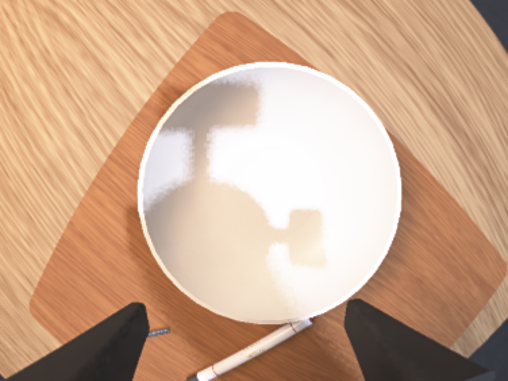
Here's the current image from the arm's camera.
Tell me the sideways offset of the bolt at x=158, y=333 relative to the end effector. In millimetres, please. About 75mm left.
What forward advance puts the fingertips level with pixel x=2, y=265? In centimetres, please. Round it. 12cm forward.
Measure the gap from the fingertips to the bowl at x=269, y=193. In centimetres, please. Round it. The gap is 12cm.
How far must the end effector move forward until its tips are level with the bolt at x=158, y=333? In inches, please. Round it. About 4in along the axis.
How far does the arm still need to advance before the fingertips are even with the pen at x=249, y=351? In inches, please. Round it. That'd be 4in.
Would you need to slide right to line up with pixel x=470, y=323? yes
